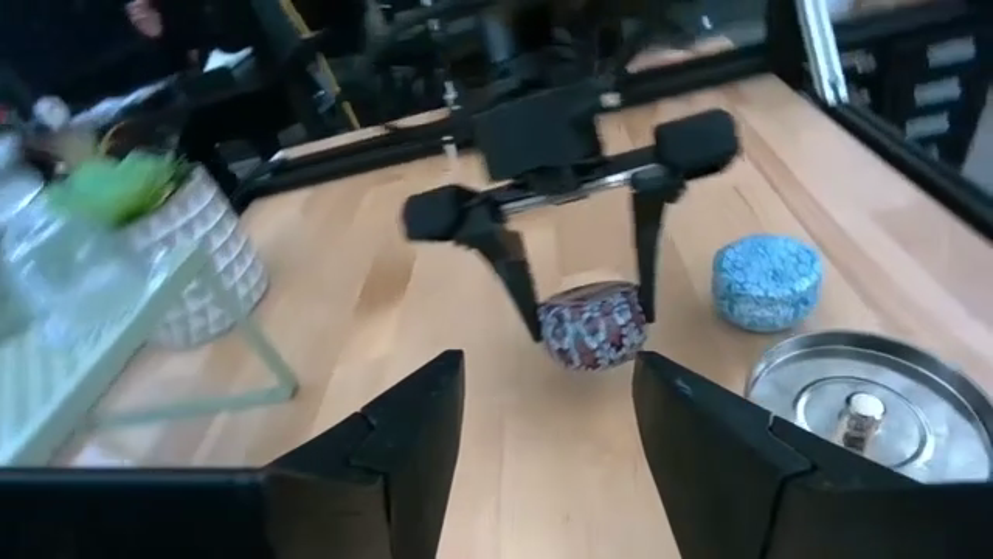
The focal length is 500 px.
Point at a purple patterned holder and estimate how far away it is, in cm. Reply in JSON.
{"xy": [591, 319], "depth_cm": 27.8}
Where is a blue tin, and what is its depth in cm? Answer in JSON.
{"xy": [767, 278], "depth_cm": 30.7}
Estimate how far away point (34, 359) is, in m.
0.260
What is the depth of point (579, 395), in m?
0.326
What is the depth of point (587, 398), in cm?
32.3
